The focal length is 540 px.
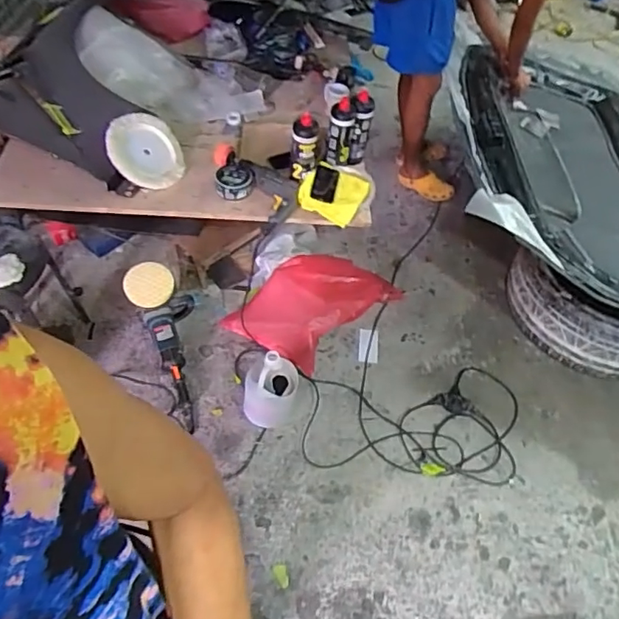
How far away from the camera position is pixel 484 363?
184.2 centimetres

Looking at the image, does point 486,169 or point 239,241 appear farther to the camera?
point 239,241

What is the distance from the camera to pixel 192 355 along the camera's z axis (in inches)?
72.46

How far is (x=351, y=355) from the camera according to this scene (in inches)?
72.42

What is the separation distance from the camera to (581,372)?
1.827m

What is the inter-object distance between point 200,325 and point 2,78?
3.499 feet

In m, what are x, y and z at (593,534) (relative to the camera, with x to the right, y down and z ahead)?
(0.782, 0.619, 1.494)

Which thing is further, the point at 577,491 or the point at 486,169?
the point at 486,169

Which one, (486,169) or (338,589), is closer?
(338,589)

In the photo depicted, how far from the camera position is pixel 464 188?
2.413 m

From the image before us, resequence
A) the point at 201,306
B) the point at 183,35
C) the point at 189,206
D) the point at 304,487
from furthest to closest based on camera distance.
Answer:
the point at 183,35, the point at 201,306, the point at 189,206, the point at 304,487

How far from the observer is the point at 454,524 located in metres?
1.504

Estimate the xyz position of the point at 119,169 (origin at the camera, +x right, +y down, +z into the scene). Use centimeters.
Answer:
(-58.6, -43.0, 167.1)

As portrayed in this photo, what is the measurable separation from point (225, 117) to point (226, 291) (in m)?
0.628

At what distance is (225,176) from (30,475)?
5.134ft

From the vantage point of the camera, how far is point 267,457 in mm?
1597

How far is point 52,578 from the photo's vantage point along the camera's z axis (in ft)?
0.884

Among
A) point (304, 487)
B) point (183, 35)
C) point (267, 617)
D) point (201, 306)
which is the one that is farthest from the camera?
point (183, 35)

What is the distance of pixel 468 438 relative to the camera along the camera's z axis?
5.398ft

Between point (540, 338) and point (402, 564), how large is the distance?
892 millimetres

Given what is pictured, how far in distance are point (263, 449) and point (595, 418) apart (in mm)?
1054

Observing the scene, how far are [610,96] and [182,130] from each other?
1868 millimetres

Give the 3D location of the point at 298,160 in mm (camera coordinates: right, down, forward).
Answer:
(-36, -471, 1715)
